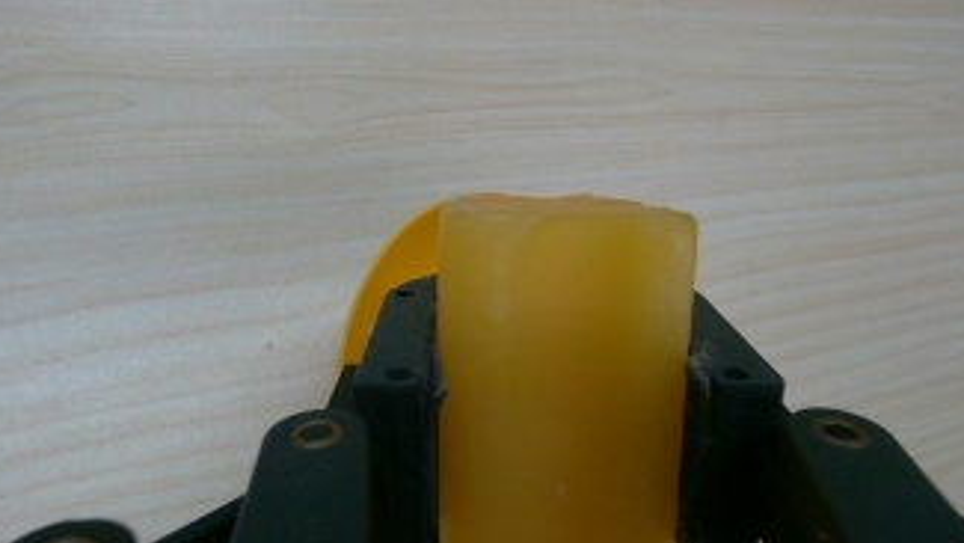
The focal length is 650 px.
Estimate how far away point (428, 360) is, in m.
0.083
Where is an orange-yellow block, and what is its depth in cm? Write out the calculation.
Location: (568, 271)
Opposite edges: (443, 415), (680, 422)
Span in the image = √((680 - 443)² + (422 - 415)²) = 237 px
Real span ≈ 2.9 cm
Distance = focal length · real span / span in the image = 650 · 2.9 / 237 = 8.0 cm
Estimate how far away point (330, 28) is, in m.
0.221
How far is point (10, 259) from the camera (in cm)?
17.2
